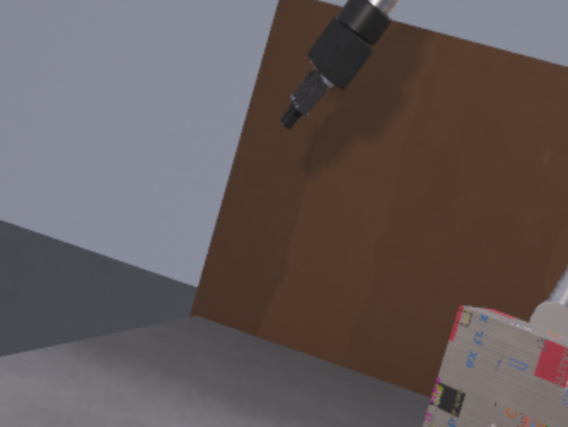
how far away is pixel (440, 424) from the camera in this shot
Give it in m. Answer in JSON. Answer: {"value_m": 0.99}
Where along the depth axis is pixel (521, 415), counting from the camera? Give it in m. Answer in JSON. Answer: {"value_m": 0.94}
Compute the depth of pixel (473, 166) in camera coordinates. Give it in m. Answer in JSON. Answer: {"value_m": 1.57}
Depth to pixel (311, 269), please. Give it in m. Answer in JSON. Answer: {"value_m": 1.64}
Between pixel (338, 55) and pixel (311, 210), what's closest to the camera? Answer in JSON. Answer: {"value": "pixel (338, 55)"}
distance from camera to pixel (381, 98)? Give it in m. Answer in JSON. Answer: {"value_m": 1.61}
